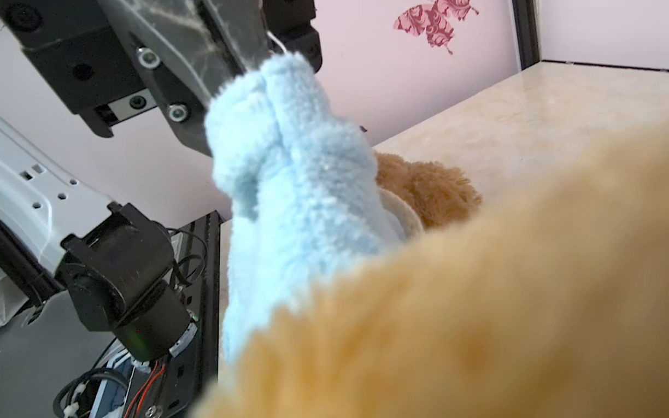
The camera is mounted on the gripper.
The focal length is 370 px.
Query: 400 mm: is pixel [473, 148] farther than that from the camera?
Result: Yes
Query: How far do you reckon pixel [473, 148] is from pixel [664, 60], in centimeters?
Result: 34.0 cm
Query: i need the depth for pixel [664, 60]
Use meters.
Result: 0.523 m
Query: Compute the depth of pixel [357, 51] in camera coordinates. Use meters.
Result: 0.682 m
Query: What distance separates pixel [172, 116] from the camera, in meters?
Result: 0.136 m
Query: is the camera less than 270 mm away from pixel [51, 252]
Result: No
